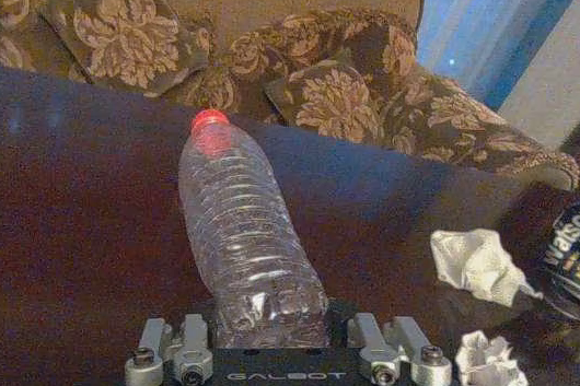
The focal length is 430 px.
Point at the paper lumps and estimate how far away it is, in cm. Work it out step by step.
Location: (476, 265)
Edge pixels: (451, 231), (502, 305)
Size in pixels = √((502 − 451)² + (305 − 231)²) = 90 px
Actual size ≈ 7.4 cm
Depth = focal length × actual size / size in pixels = 430 × 7.4 / 90 = 35.4 cm
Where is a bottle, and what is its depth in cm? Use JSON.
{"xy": [244, 240], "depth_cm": 20.7}
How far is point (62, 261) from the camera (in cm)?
23.9
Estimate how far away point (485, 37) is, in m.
2.568
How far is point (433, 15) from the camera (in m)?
2.441
